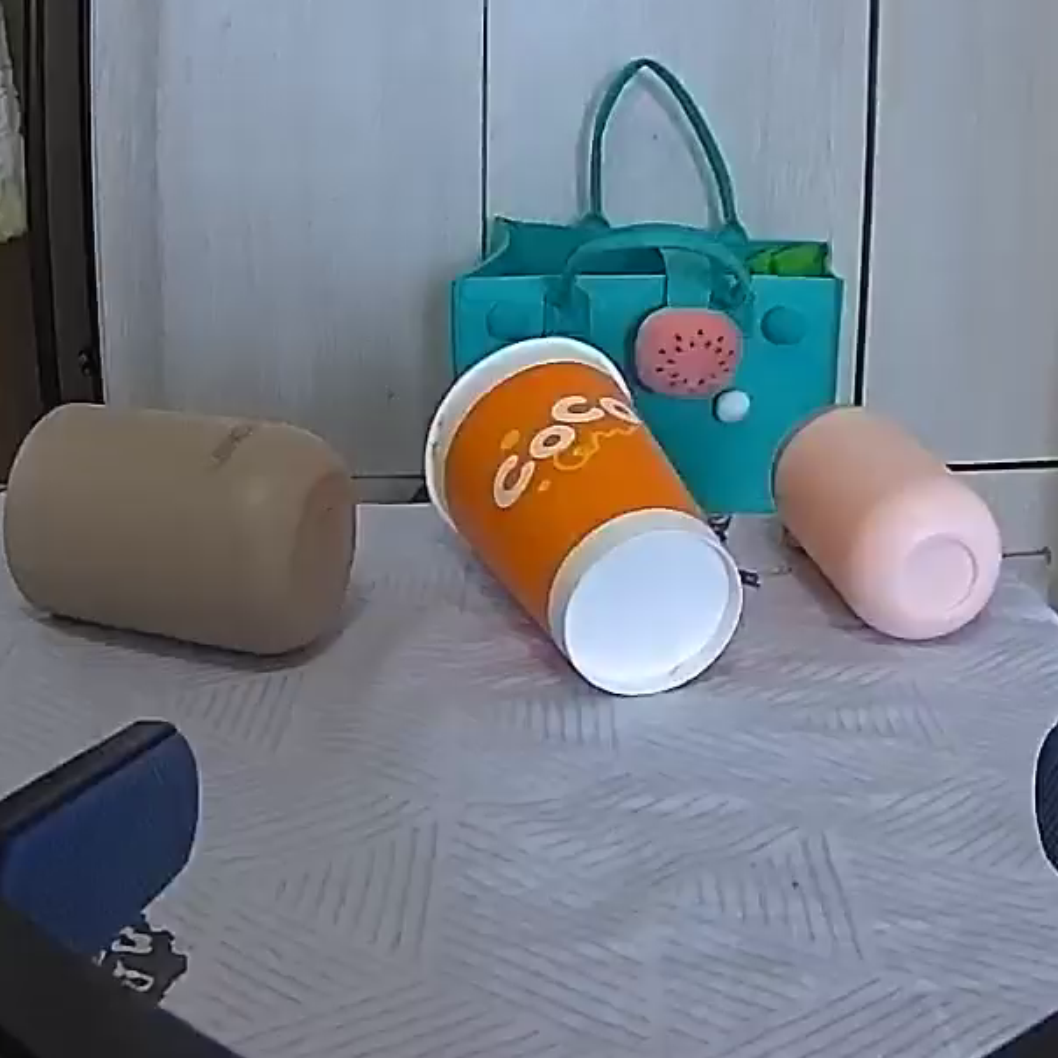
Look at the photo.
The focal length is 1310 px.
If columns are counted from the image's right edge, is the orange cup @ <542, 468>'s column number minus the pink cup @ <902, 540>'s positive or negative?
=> Positive.
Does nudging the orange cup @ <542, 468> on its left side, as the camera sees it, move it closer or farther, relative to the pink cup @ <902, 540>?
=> Closer.
